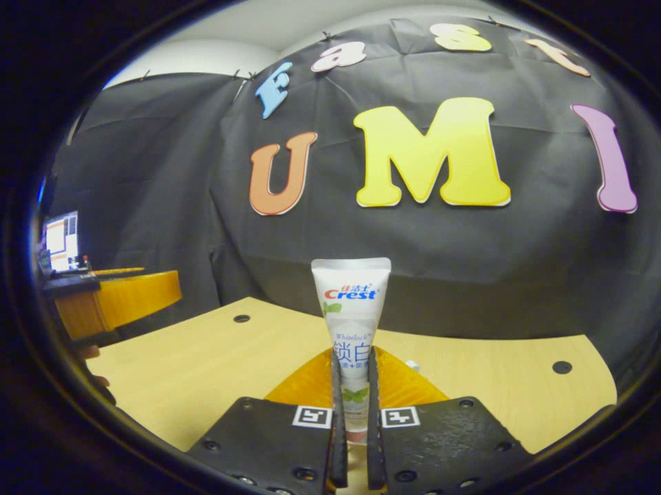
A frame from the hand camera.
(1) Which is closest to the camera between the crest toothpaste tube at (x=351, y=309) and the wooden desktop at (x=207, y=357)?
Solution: The crest toothpaste tube, by the look of it.
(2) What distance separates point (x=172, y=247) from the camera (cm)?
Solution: 71.5 centimetres, roughly.
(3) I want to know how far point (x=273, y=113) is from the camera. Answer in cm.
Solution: About 71.7 centimetres from the camera.
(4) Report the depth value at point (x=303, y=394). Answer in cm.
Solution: It's 8.2 centimetres away.
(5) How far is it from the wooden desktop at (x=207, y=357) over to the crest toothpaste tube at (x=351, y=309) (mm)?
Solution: About 509 millimetres apart.
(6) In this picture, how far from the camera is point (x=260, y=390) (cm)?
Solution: 30.6 centimetres from the camera.
